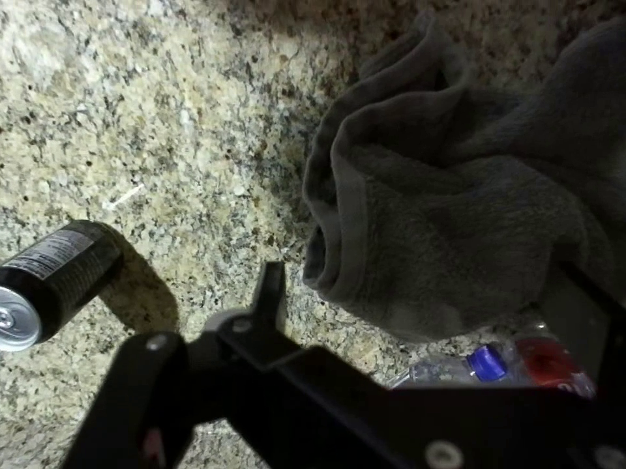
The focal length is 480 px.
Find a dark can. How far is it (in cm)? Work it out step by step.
Location: (43, 287)
Edges: (24, 249), (68, 320)
Span in pixels = √((68 − 24)² + (320 − 249)²) = 84 px
Physical span ≈ 6.4 cm
Distance = focal length × physical span ÷ span in pixels = 480 × 6.4 ÷ 84 = 36.6 cm
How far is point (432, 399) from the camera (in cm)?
9.3
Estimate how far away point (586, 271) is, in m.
0.32
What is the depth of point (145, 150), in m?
0.41
